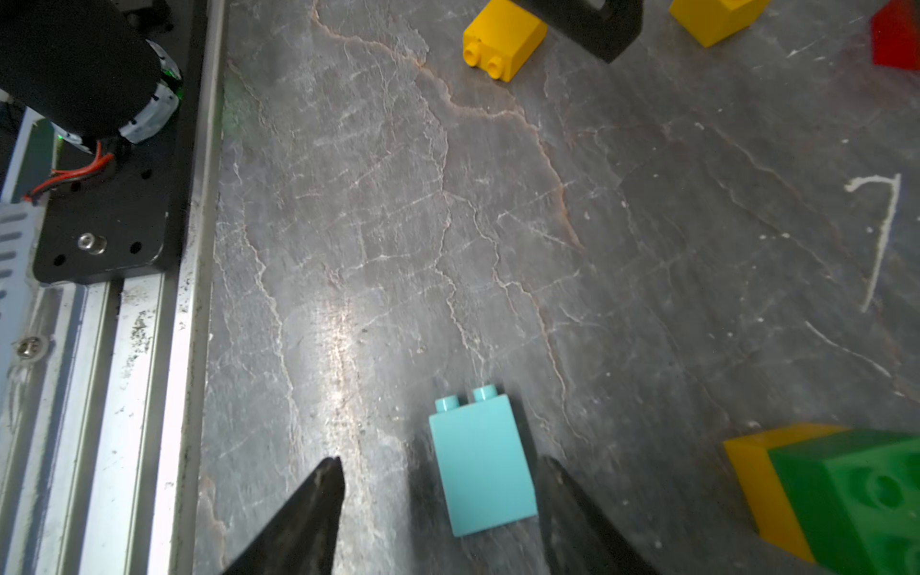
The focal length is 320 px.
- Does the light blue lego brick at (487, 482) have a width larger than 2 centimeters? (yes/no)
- yes
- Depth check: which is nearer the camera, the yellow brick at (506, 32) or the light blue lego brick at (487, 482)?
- the light blue lego brick
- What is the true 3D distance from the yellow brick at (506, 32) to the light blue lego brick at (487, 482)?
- 20.1 centimeters
